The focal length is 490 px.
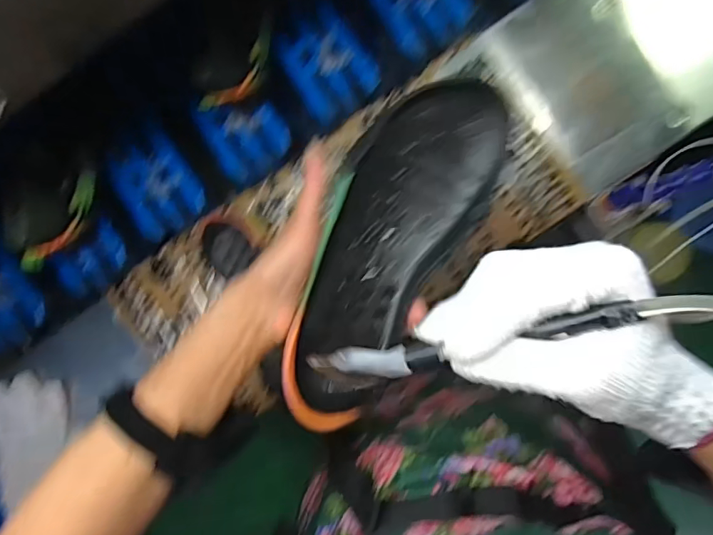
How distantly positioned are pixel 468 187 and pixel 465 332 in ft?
0.396

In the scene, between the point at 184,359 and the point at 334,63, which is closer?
the point at 184,359

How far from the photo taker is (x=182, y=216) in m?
0.660

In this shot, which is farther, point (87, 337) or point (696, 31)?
point (696, 31)

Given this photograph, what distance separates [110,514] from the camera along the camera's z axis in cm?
29.6

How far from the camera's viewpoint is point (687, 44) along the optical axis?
3.288ft

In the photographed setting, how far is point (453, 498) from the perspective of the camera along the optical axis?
343 millimetres

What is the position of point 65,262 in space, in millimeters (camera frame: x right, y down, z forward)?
(-394, -8, 680)

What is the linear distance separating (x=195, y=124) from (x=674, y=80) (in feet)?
3.368

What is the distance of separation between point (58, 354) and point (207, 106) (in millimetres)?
388

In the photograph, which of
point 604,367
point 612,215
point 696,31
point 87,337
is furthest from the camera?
point 696,31

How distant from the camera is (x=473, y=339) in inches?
9.06

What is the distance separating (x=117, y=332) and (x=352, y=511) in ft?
1.405

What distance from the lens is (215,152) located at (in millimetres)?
647

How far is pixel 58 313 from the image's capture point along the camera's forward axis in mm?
699

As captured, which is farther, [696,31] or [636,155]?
[696,31]

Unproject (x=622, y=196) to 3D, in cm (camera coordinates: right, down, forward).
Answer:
(29.6, -7.9, 52.6)

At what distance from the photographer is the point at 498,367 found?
9.13 inches

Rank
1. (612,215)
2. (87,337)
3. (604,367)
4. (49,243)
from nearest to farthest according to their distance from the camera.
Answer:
1. (604,367)
2. (612,215)
3. (49,243)
4. (87,337)

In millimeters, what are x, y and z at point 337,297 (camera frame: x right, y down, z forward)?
(-13, 21, 338)

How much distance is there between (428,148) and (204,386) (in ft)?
0.713

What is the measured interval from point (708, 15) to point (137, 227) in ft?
3.745

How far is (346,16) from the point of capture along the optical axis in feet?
2.088
